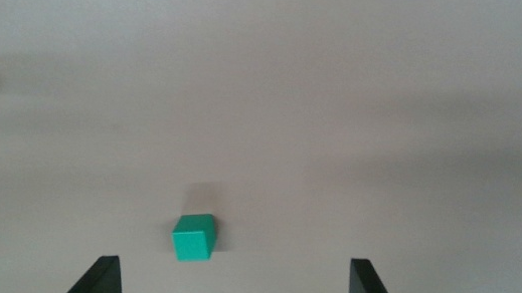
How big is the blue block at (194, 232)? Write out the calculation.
Physical span ≈ 6.5 cm
Endpoints: (194, 215), (194, 260)
Span in pixels = 260 - 215 = 45 px
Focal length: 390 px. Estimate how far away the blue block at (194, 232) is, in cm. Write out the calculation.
Depth = focal length × physical span / span in pixels = 390 × 6.5 / 45 = 56.3 cm
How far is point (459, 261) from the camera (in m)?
0.587
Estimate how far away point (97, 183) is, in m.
0.594
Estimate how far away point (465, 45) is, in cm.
49.7
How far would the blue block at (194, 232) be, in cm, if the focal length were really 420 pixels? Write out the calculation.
Depth = focal length × physical span / span in pixels = 420 × 6.5 / 45 = 60.7 cm
